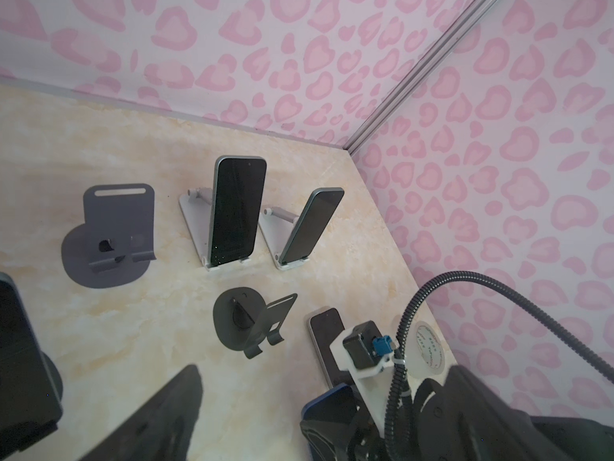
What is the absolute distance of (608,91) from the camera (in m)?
0.45

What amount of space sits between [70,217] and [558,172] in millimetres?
825

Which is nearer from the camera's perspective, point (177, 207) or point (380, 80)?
point (177, 207)

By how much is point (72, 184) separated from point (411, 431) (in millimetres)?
456

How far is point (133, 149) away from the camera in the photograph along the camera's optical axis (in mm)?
420

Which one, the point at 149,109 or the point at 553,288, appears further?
the point at 553,288

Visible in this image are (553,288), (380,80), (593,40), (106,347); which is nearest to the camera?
(106,347)

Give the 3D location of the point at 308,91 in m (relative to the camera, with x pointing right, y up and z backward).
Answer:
(0.006, 0.301, -0.616)

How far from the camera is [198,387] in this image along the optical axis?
3.79 inches

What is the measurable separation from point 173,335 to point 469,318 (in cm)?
69.5

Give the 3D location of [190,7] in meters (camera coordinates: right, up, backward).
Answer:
(-0.167, 0.304, -0.396)

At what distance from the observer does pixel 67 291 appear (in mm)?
299

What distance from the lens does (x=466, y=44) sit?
1.981ft

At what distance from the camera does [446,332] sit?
2.403 feet

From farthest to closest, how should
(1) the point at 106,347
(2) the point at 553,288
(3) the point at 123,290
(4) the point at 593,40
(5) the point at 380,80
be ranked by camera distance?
(5) the point at 380,80 → (2) the point at 553,288 → (4) the point at 593,40 → (3) the point at 123,290 → (1) the point at 106,347

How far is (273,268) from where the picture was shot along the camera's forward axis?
0.46 m

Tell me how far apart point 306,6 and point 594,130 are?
1.897 ft

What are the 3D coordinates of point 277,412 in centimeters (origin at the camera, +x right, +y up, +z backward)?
(-3.8, -22.5, -35.7)

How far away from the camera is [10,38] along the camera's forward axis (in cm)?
35.3

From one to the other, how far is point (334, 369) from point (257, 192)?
285 millimetres

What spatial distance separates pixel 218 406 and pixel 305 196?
1.307ft

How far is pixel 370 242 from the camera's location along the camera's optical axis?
66.7cm
